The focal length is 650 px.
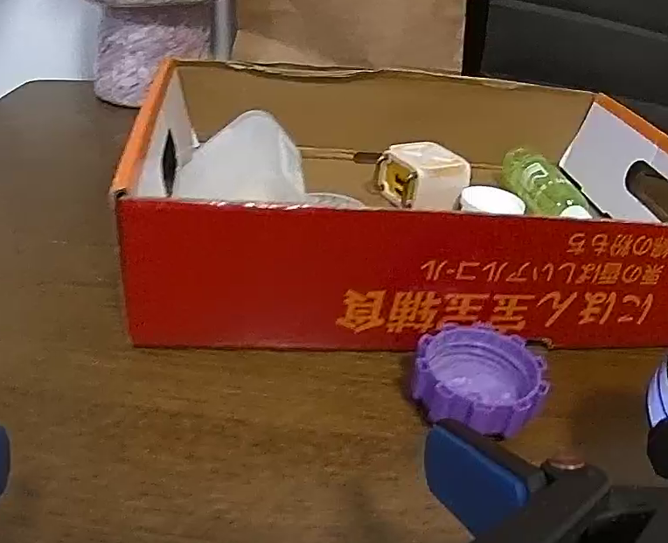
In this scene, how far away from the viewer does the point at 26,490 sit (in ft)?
0.63

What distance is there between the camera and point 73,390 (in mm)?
239

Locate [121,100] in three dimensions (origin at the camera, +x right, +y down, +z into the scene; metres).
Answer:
(-0.185, -0.152, 0.541)

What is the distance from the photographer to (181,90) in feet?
1.41

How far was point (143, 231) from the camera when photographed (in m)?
0.23

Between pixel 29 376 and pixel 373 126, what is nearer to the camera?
pixel 29 376

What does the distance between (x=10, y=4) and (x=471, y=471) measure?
0.68 m

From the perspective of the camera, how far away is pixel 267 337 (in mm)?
270

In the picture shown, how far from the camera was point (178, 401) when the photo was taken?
24.3 centimetres

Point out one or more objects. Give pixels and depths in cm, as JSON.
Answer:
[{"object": "purple cap", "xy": [481, 380], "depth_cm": 24.8}, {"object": "red box", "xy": [442, 283], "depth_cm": 26.5}]

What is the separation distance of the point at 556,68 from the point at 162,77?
33.0cm

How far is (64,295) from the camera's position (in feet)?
0.96

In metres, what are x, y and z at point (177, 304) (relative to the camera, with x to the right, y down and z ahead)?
(-0.062, 0.013, 0.255)

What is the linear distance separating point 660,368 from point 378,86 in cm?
30.8

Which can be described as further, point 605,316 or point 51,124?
point 51,124

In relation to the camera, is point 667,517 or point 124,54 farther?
point 124,54

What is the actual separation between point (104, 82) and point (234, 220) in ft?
1.24

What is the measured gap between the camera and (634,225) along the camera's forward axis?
263 millimetres
